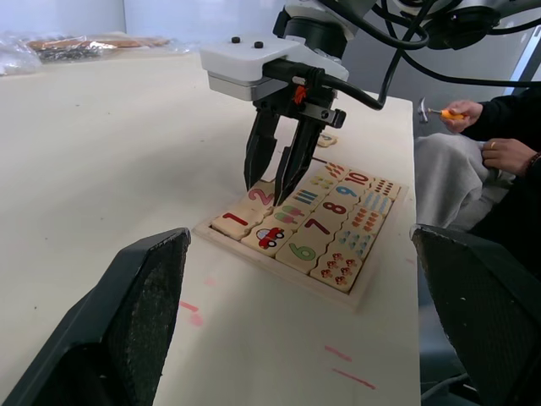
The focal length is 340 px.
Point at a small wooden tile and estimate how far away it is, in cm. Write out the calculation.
Position in the image: (373, 200)
Opposite edges: (362, 196), (390, 208)
Span in the image = sqrt((390 - 362)**2 + (208 - 196)**2) = 30 px
Actual span ~ 2.8 cm
Depth = focal length * actual span / span in the image = 340 * 2.8 / 30 = 31.7 cm
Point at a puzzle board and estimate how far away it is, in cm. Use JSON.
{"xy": [322, 240], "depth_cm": 26.2}
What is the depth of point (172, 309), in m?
0.087
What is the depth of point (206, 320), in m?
0.191
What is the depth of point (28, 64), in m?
0.505
